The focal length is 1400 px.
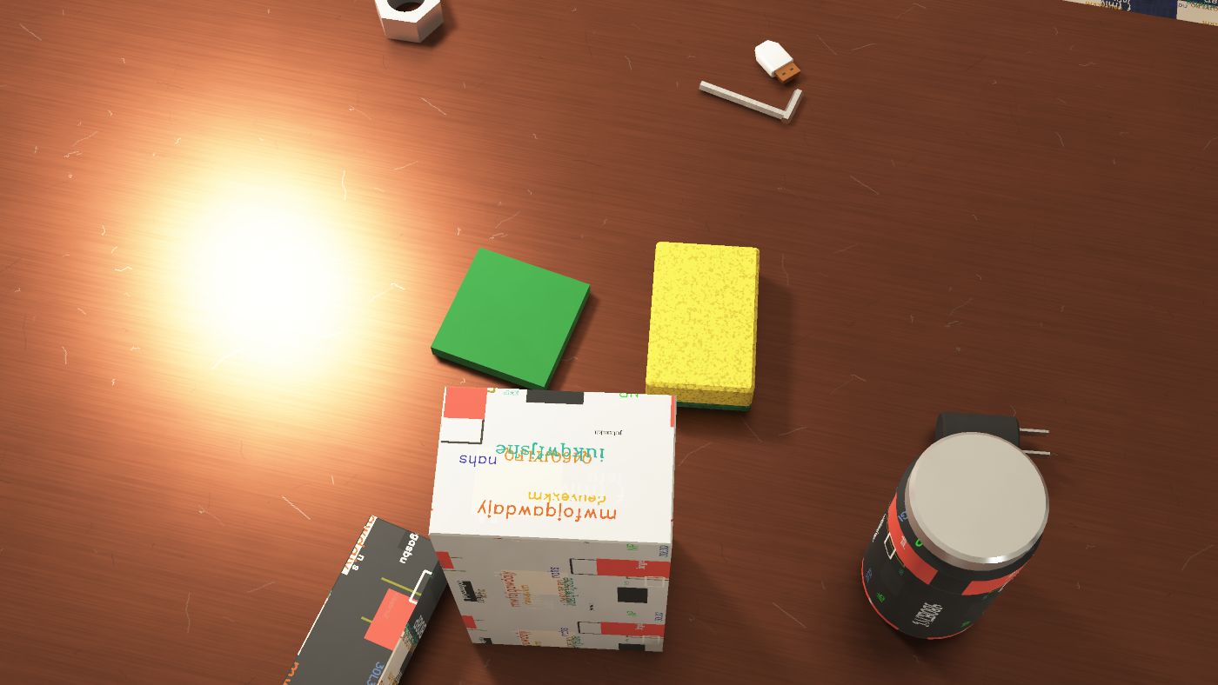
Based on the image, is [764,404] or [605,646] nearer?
[605,646]

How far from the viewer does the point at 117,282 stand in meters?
0.823

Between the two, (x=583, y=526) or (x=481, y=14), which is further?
(x=481, y=14)

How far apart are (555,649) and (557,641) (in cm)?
1.3

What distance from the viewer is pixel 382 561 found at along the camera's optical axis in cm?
70.8

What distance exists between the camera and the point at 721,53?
89.1cm

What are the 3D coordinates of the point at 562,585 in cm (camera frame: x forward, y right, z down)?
(62.2, -2.1, 10.8)

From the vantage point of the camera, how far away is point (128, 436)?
78.0cm

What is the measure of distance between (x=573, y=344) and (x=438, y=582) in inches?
6.36

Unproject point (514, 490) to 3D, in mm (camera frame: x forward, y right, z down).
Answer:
(574, -39, 61)

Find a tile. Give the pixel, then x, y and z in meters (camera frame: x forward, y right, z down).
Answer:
(511, 320), at (0.799, -0.056, -0.013)

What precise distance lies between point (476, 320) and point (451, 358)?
2.6 centimetres

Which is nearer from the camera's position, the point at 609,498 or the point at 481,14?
the point at 609,498

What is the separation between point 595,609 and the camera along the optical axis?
656 mm

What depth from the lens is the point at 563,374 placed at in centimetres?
79.4

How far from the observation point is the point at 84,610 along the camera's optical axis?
2.419 ft

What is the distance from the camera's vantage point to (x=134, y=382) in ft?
2.608

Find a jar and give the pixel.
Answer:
[954,535]

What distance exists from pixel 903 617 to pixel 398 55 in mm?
468
